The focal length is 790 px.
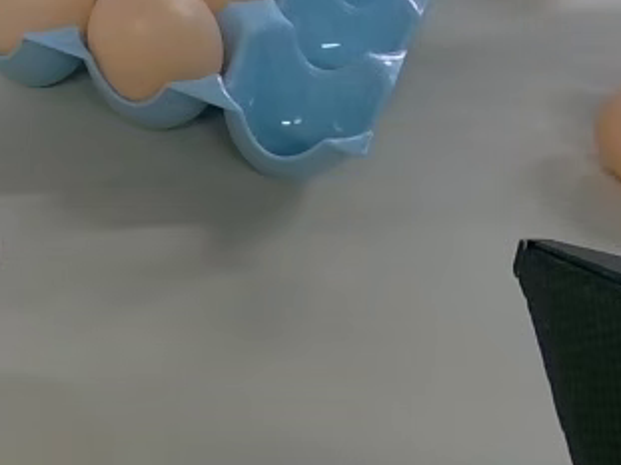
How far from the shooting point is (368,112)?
22.0 cm

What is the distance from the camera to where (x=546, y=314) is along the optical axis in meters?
0.102

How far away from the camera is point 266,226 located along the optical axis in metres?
0.222

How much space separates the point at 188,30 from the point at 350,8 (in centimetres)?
7.0

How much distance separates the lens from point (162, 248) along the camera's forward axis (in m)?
0.207

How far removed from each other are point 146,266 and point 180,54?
0.056 meters

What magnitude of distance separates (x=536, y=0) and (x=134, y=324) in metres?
0.271

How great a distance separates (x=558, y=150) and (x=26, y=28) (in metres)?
0.177

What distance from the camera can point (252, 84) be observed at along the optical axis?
22.0 cm

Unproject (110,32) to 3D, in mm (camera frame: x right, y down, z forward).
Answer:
(-52, -52, 200)

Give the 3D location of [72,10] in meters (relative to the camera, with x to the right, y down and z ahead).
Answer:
(-0.066, -0.062, 0.212)

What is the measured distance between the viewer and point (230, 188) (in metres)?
0.231

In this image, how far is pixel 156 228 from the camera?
0.697 ft

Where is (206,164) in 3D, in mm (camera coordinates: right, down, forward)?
(-32, -21, 237)

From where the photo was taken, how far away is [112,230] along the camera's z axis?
0.684ft

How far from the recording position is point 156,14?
0.202 m
